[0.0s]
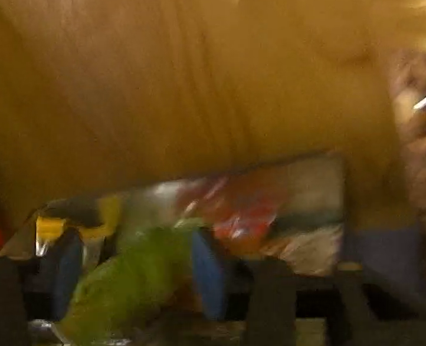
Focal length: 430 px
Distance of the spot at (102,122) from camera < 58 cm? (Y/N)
Y
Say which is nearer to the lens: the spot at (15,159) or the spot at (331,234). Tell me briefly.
the spot at (331,234)
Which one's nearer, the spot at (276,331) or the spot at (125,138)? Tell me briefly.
It looks like the spot at (276,331) is nearer.
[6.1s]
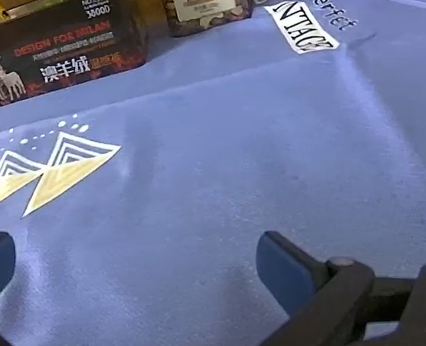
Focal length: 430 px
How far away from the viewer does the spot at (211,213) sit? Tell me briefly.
It's about 21.2 cm away.
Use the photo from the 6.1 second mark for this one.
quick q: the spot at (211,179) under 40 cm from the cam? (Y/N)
Y
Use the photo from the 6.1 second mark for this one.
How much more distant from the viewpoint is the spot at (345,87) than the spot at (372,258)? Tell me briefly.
Roughly 10.2 cm.
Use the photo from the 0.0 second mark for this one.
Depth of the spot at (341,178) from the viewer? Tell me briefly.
18.9 cm or so.
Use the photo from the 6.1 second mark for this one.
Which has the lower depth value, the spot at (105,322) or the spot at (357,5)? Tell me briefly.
The spot at (105,322) is closer.
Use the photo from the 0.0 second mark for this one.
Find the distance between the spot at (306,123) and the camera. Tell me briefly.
That's 27.6 cm.
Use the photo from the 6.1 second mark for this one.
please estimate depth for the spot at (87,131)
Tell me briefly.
The spot at (87,131) sits about 30.8 cm away.
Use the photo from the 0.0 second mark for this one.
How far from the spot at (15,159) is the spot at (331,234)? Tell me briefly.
Around 30.1 cm.
